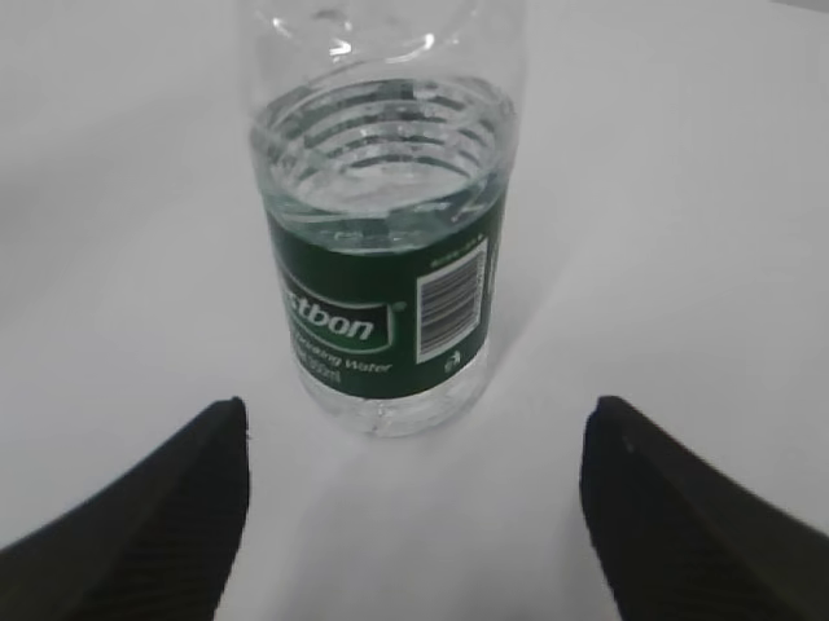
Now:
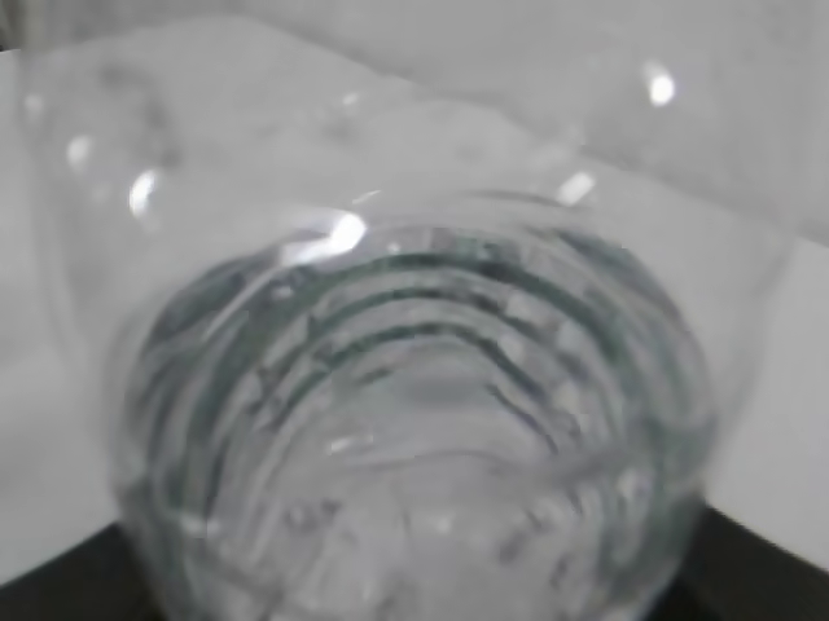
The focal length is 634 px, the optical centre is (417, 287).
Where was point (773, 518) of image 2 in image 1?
[629, 140]
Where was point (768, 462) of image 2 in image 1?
[623, 110]
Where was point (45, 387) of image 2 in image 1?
out of view
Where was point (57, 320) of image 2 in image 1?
out of view
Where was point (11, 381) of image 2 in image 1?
out of view
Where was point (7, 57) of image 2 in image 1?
out of view
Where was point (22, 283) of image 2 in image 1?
out of view
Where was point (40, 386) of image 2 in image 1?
out of view
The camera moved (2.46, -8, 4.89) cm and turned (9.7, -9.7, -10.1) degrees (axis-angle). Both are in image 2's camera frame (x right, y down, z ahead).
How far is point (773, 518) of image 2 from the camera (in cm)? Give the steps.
In image 1: (629, 140)
Lens distortion: small
Corrected for the turn = (629, 140) rotated by (-9.7, 9.7, 10.1) degrees = (766, 294)
Disparity in y = 294 − 518 = -224 px
Pixels from centre = 294 − 287 = 7 px
Depth = (focal length × move down − pixels from centre × move ahead) / disparity = (634 × (-8) − 7 × 4.89) / (-224) = (-5072 − 34.23) / (-224) = -5106.23 / (-224) = 22.8 cm
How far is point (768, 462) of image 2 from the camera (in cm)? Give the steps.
In image 1: (623, 110)
Lens distortion: small
Corrected for the turn = (623, 110) rotated by (-9.7, 9.7, 10.1) degrees = (762, 262)
Disparity in y = 262 − 462 = -200 px
Pixels from centre = 262 − 287 = -25 px
Depth = (focal length × move down − pixels from centre × move ahead) / disparity = (634 × (-8) − (-25) × 4.89) / (-200) = (-5072 − (-122.25)) / (-200) = -4949.75 / (-200) = 24.7 cm
